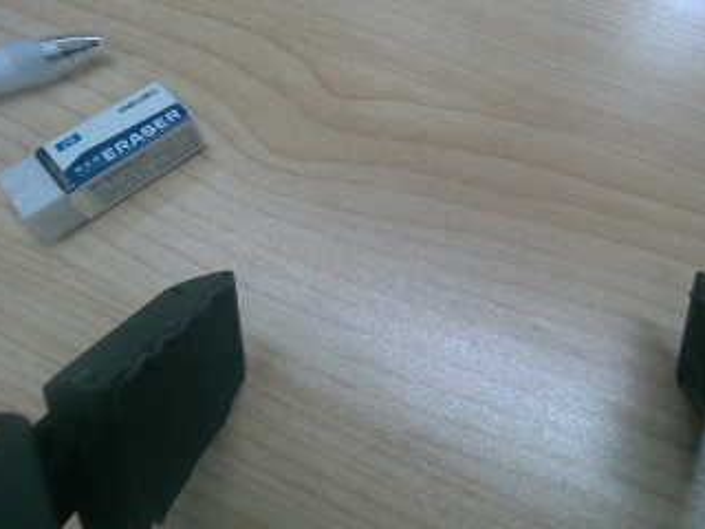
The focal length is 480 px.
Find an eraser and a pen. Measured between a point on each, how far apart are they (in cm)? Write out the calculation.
Eraser: at (122, 148), depth ≈ 11.3 cm
Pen: at (25, 62), depth ≈ 13.1 cm
Gap in the image plane ≈ 4.7 cm
Depth gap = 13.1 - 11.3 = 1.8 cm
Straight-line distance = √(gap in the image plane² + depth gap²) = √(4.7² + 1.8²) = 5.0 cm
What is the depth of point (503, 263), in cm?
11.1
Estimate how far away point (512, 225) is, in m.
0.115
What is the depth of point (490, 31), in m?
0.147
